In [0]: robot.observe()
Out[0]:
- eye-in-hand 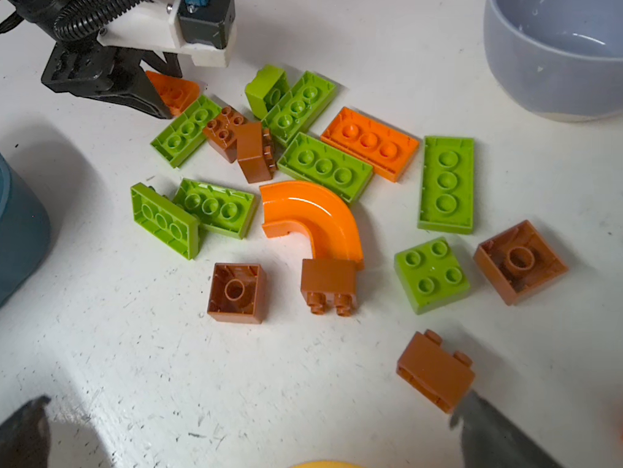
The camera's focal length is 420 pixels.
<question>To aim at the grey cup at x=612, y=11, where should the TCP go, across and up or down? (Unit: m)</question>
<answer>The gripper is lined up with the grey cup at x=612, y=11 once it moves 0.244 meters right and 0.058 meters up.</answer>
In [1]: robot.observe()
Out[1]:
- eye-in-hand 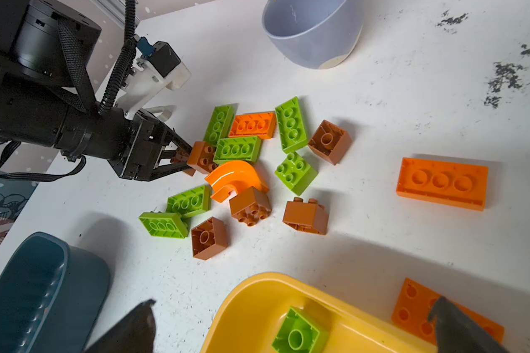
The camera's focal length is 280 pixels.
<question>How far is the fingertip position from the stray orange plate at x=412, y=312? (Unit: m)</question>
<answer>From the end effector fingertips to the stray orange plate at x=412, y=312 it is 0.147 meters.</answer>
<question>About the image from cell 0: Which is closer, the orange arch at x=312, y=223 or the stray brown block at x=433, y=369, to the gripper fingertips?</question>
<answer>The jaws are nearer to one of the orange arch at x=312, y=223 and the stray brown block at x=433, y=369, namely the stray brown block.</answer>
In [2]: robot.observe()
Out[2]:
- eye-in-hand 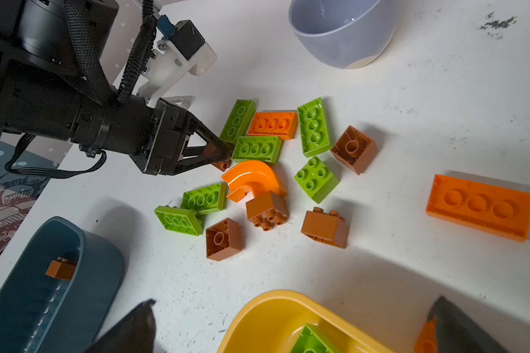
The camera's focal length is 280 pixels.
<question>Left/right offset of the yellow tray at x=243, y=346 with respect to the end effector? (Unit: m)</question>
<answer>The lateral offset of the yellow tray at x=243, y=346 from the gripper fingertips is 0.038 meters left.</answer>
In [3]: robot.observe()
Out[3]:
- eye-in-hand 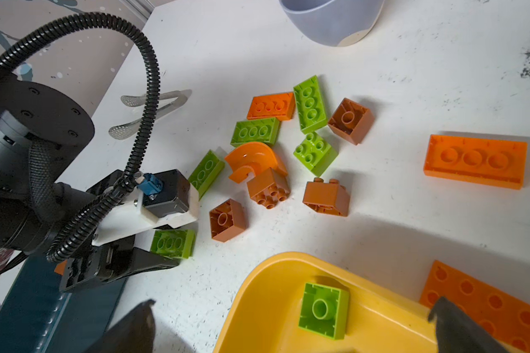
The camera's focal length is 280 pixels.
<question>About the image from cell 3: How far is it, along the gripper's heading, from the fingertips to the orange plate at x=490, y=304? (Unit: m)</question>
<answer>Moving straight along its axis, the tool tip reaches the level of the orange plate at x=490, y=304 after 0.054 meters.</answer>
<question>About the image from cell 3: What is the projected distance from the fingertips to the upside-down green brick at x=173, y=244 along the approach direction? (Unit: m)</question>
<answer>Counting only the direction the gripper points, the upside-down green brick at x=173, y=244 is ahead of the jaw tips by 0.195 meters.</answer>
